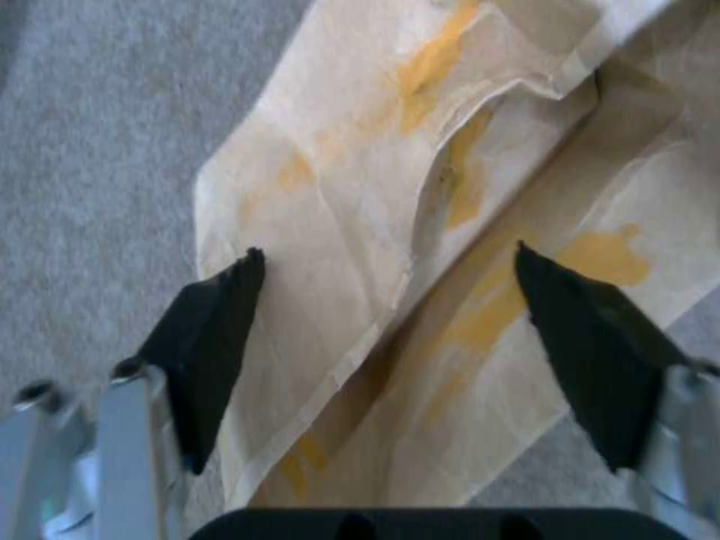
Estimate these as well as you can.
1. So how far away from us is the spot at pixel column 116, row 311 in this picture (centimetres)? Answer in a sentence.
The distance from the camera to the spot at pixel column 116, row 311 is 24.8 cm.
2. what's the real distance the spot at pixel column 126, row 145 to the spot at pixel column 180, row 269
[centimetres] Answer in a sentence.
The estimated distance from the spot at pixel column 180, row 269 to the spot at pixel column 126, row 145 is 8.7 cm.
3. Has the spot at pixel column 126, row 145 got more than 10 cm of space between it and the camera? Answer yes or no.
yes
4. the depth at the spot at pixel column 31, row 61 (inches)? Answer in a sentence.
The spot at pixel column 31, row 61 has a depth from the camera of 12.1 in.
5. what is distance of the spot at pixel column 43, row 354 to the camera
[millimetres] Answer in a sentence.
The camera sees the spot at pixel column 43, row 354 at a depth of 276 mm.
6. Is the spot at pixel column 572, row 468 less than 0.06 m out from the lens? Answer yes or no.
no
